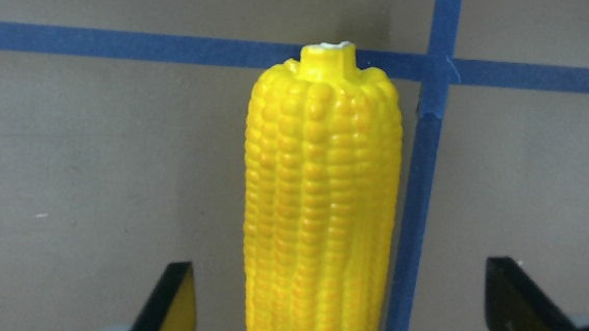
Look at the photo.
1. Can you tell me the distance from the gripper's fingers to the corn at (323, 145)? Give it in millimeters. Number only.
52
